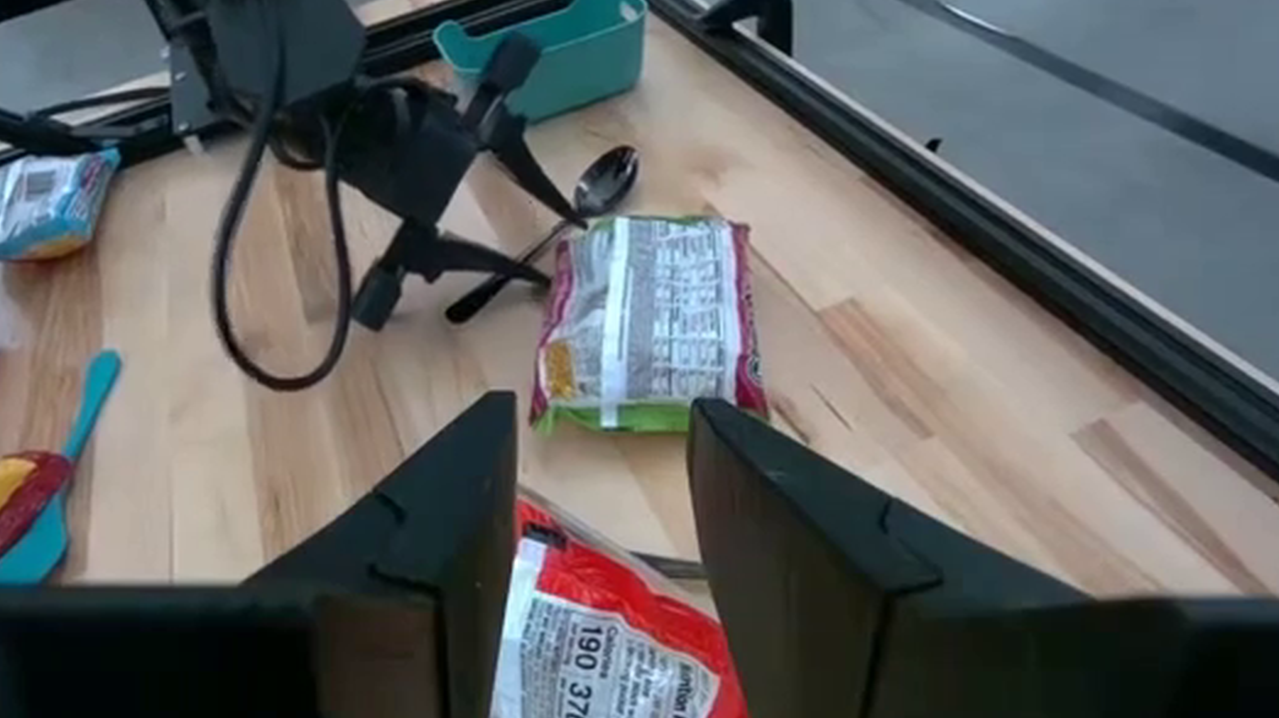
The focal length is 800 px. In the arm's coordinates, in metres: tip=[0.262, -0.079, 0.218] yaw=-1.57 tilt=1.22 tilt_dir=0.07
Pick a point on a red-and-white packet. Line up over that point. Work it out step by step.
Red-and-white packet: pixel (603, 633)
Spot straight below the gripper: below the picture
Gap right in the picture ≈ -0.012 m
Gap up in the picture ≈ 0.026 m
Picture right, in the arm's axes = (cos(yaw), sin(yaw)) = (cos(-1.57), sin(-1.57)) = (0.001, -1.000)
Picture up, in the arm's axes = (-sin(yaw), cos(yaw)) = (1.000, 0.001)
Move = gap right * picture right + gap up * picture up = -0.012 * (0.001, -1.000) + 0.026 * (1.000, 0.001) = (0.026, 0.012) m
New position = tip + move = (0.262, -0.079) + (0.026, 0.012) = (0.288, -0.067) m
Distance to move = sqrt(0.026^2 + 0.012^2) = 0.029 m
Lined up already (within 0.02 m)? 0.029 >= 0.02, so no
